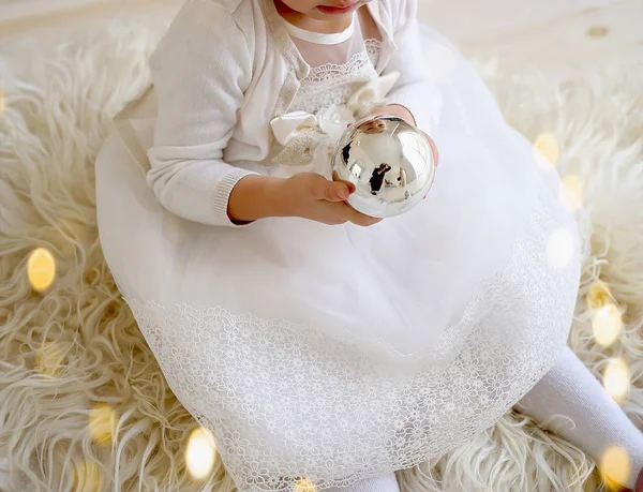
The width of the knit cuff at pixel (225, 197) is six centimetres.
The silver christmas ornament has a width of nine centimetres.
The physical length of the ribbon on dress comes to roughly sixteen centimetres.
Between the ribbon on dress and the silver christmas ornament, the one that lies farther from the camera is the ribbon on dress.
